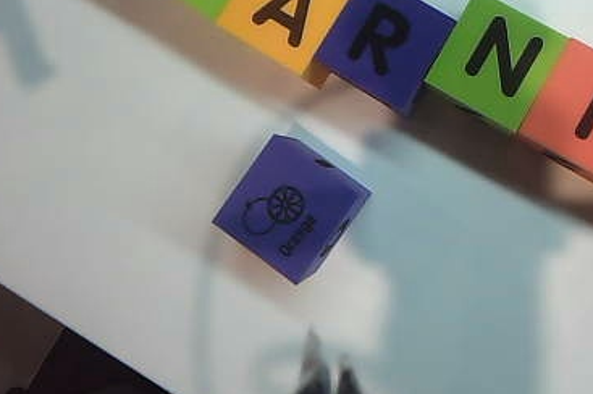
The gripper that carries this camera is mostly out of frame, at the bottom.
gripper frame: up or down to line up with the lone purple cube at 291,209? down
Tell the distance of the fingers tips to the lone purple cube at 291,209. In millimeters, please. around 257 mm
